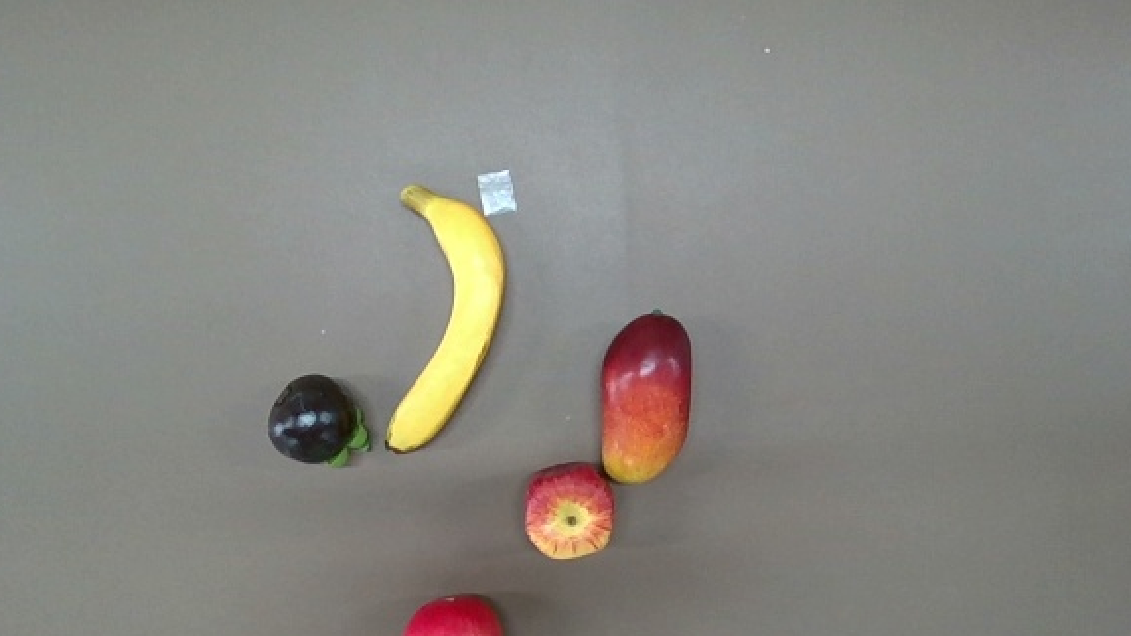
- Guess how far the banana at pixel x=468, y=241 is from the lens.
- 529 mm
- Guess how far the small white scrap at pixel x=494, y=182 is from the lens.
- 550 mm
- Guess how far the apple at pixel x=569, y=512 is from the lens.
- 529 mm
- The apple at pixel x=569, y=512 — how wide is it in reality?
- 60 mm
